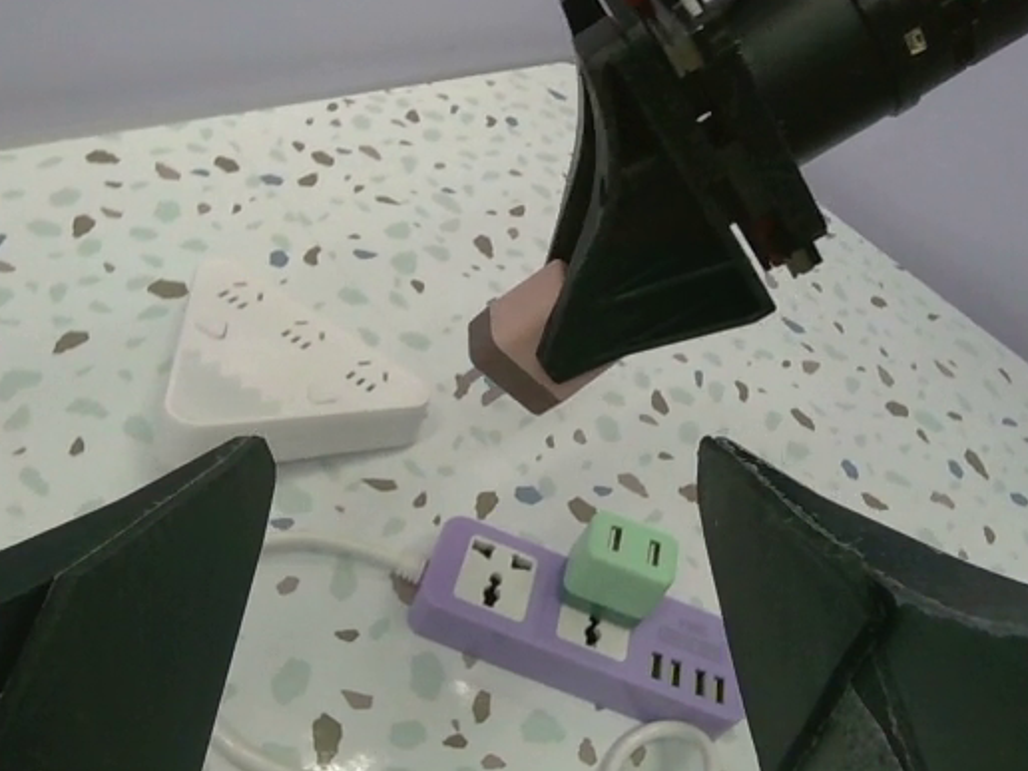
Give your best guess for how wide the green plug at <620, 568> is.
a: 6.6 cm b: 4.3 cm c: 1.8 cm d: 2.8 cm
b
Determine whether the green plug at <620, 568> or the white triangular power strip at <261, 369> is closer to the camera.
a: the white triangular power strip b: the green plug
b
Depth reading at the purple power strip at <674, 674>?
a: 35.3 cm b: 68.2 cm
a
